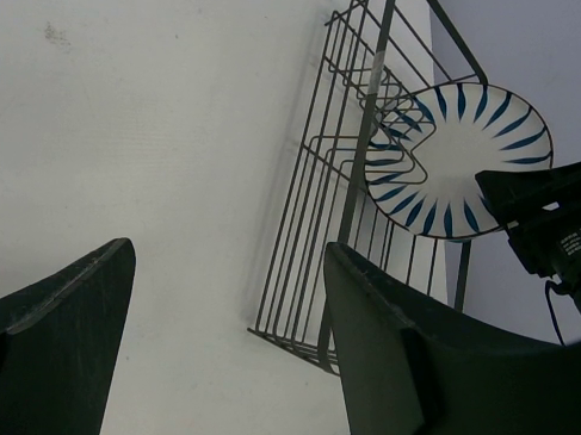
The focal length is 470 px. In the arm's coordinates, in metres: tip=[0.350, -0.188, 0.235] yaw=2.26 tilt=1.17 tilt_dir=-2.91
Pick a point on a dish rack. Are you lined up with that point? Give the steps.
Dish rack: pixel (377, 63)
Where the gripper would land, going straight down: (1, 242)
Gap right in the image ≈ 0.270 m
Gap up in the image ≈ 0.161 m
Image right, in the arm's axes = (cos(yaw), sin(yaw)) = (cos(2.26), sin(2.26)) = (-0.636, 0.772)
Image up, in the arm's axes = (-sin(yaw), cos(yaw)) = (-0.772, -0.636)
Move = gap right × image right + gap up × image up = 0.270 × (-0.636, 0.772) + 0.161 × (-0.772, -0.636) = (-0.296, 0.106) m
Goal = tip + move = (0.350, -0.188) + (-0.296, 0.106) = (0.054, -0.082) m
Length of the move = √((-0.296)² + 0.106²) = 0.314 m
Lined up (within 0.02 m)? 0.314 ≥ 0.02, so no
